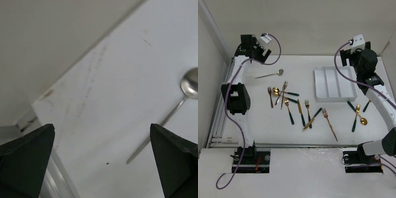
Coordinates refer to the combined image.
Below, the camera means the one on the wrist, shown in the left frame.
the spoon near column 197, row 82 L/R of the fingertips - Right.
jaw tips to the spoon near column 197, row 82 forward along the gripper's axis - 13.2 cm.
